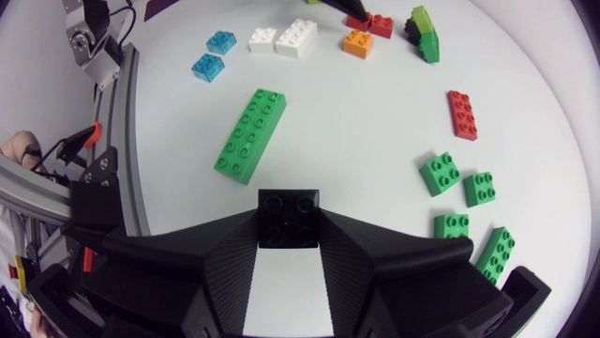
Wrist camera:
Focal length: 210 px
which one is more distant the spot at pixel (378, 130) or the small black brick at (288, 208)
Between the small black brick at (288, 208) and the spot at pixel (378, 130), the one that lies farther from the camera is the spot at pixel (378, 130).
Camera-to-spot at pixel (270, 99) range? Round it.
In camera coordinates, the spot at pixel (270, 99) has a depth of 20 centimeters.
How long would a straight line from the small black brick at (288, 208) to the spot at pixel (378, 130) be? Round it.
The small black brick at (288, 208) and the spot at pixel (378, 130) sit about 14 centimeters from each other.
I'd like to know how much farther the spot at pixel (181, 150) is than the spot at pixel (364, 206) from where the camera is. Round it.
The spot at pixel (181, 150) is more remote from the camera than the spot at pixel (364, 206) by 4 centimeters.
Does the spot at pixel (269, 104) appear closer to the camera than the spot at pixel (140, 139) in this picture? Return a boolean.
True
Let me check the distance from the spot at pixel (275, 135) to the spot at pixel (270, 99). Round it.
The direct distance between the spot at pixel (275, 135) and the spot at pixel (270, 99) works out to 4 centimeters.
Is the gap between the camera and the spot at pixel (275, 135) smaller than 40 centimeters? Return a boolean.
True
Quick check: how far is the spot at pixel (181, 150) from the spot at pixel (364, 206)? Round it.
The spot at pixel (181, 150) and the spot at pixel (364, 206) are 20 centimeters apart.
